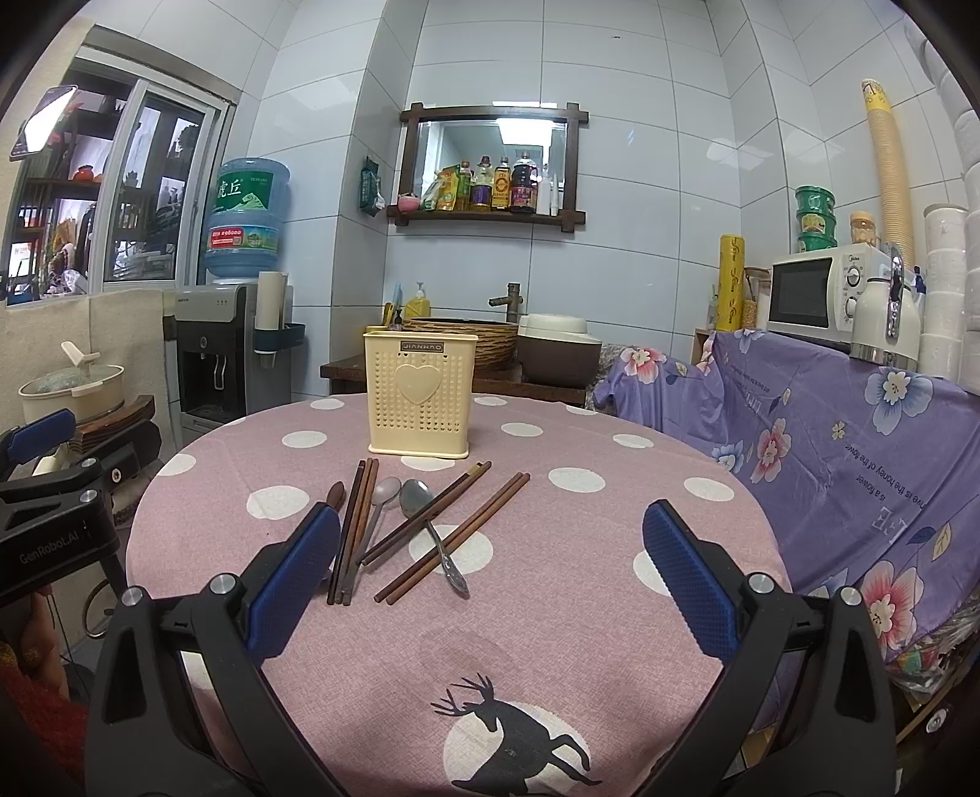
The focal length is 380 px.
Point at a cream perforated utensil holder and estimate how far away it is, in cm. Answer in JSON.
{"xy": [420, 374], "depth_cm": 45.0}
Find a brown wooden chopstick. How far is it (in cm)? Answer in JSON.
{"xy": [467, 480], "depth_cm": 40.2}
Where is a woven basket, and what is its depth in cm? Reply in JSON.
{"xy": [495, 336], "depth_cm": 106.9}
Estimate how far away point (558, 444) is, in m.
0.55
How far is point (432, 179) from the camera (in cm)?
134.6
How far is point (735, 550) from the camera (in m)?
0.28
